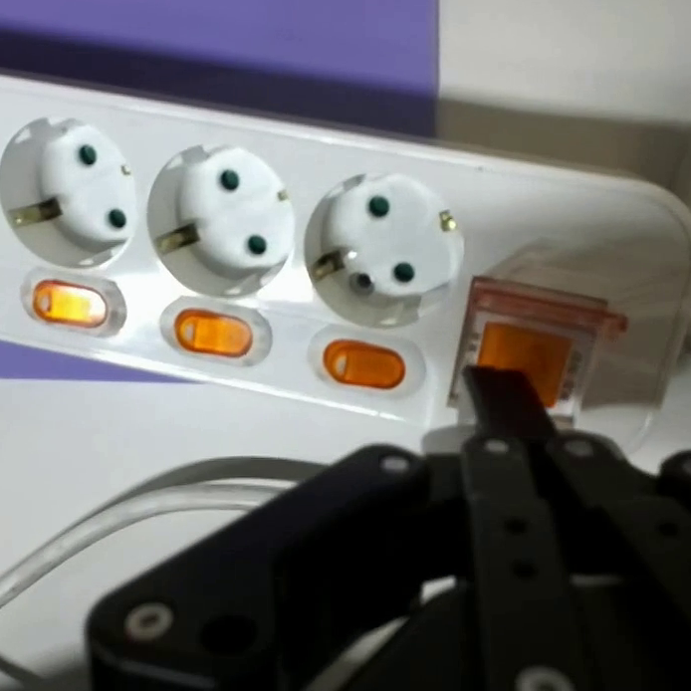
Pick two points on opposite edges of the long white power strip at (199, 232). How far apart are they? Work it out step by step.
Physical span ≈ 7.3 cm
Endpoints: (176, 375), (219, 113)
Span in the image = √((219 − 176)² + (375 − 113)²) = 266 px
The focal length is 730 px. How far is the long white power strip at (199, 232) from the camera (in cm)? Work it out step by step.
Distance = focal length × physical span / span in the image = 730 × 7.3 / 266 = 20.0 cm
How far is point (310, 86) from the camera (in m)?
0.210
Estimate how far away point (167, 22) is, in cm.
21.1
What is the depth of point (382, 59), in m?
0.204
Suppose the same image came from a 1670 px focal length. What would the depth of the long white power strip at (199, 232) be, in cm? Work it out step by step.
Distance = focal length × physical span / span in the image = 1670 × 7.3 / 266 = 45.8 cm
